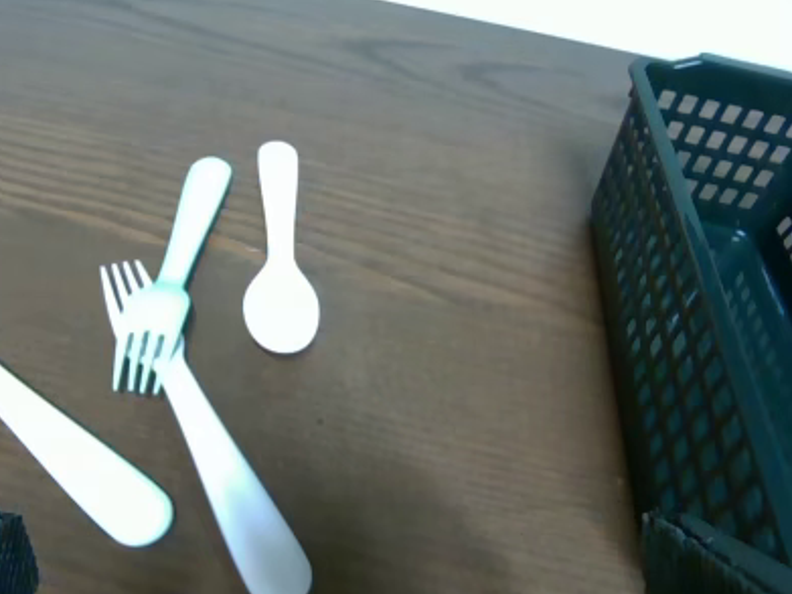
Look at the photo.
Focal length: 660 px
**Question:** How far should the hand move laterally to line up with the white spoon? (in centimeters) Round it. Leave out the unit. Use signs: + is left.
**Answer:** 2

**Question:** Tell me which way, left or right, the TCP should go for the black basket seen at (786, 262).
**Answer:** right

**Question:** how far do I still have to push forward to be even with the black basket seen at (786, 262)
(in centimeters) Round it. Leave out the unit.
**Answer:** 26

**Question:** Determine if the end effector, advanced 30 cm along its pointing direction, would still be short of the white spoon.
**Answer:** no

